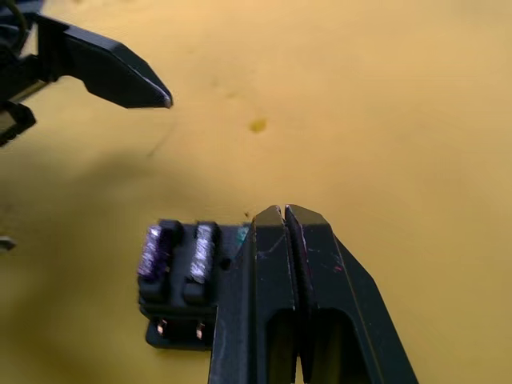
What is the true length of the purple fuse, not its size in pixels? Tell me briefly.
In the real world, the longest dimension of the purple fuse is about 2.0 cm.
